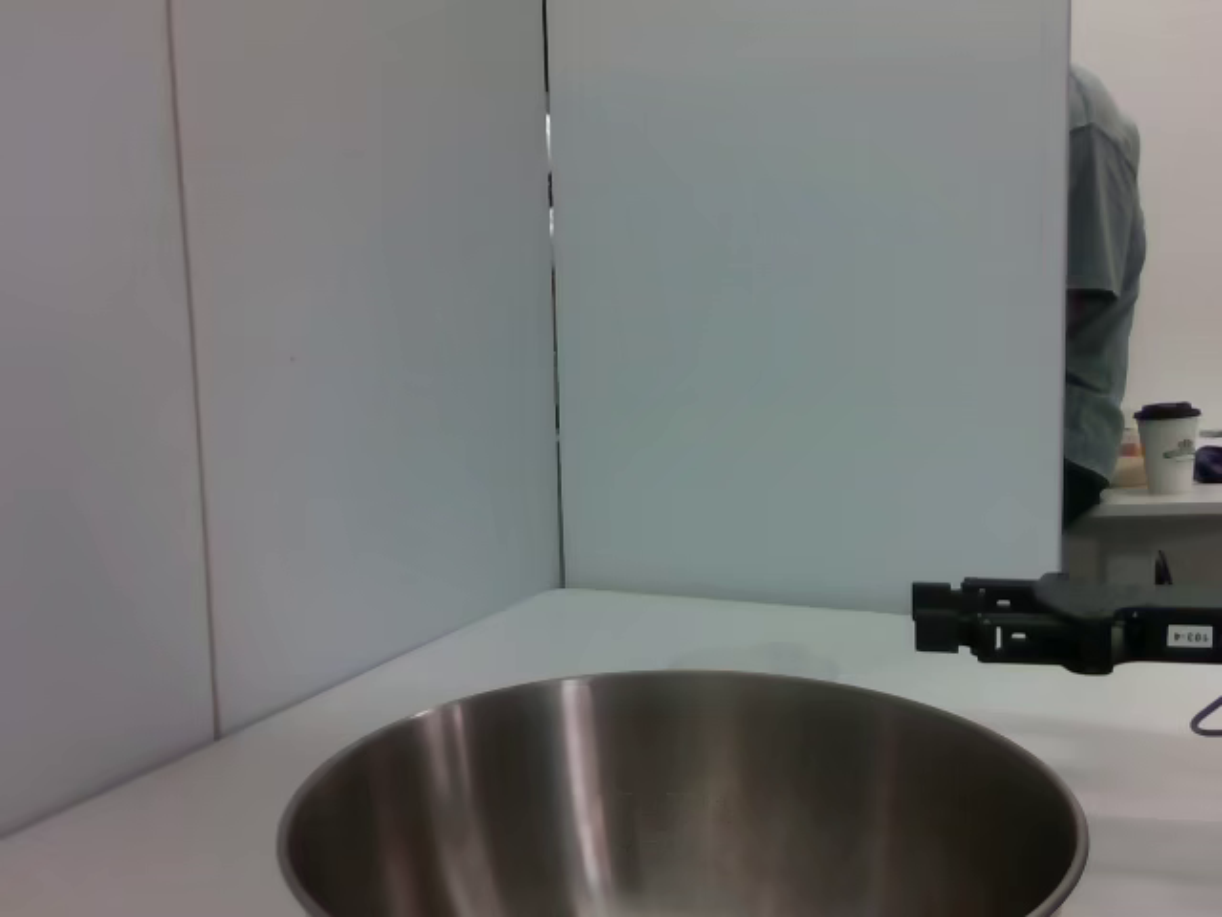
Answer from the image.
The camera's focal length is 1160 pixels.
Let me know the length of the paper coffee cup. Physically, the paper coffee cup is about 0.4ft in length.
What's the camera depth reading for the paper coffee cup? The camera is separated from the paper coffee cup by 5.1ft.
